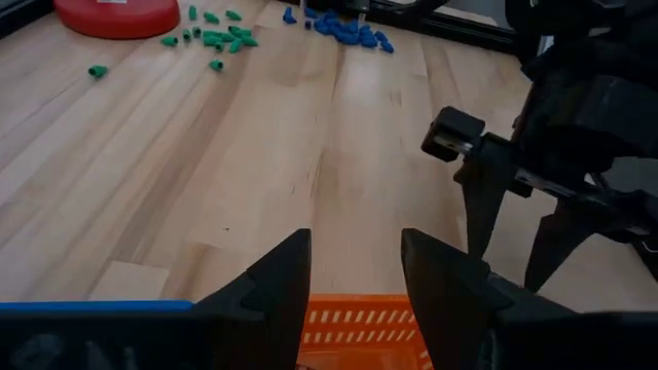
> From the camera, how far is the surface at (94, 160) (millimetres)? Roughly is fine. Reply in plain English.
Maybe 291 mm.
> From the camera, how far is the surface at (345, 105) (millimetres)? Roughly is fine. Reply in plain English.
Maybe 419 mm.
> From the camera, how far is the surface at (74, 56) (millimetres)? Roughly is fine. Reply in plain English.
Maybe 386 mm.
> From the camera, how far is the surface at (180, 255) (millimetres)? Roughly is fine. Reply in plain English.
Maybe 249 mm.
> From the camera, how far is the surface at (451, 252) (millimetres)? Roughly is fine. Reply in plain English.
Maybe 86 mm.
> From the camera, how far is the surface at (311, 144) (millimetres)? Roughly is fine. Reply in plain English.
Maybe 358 mm.
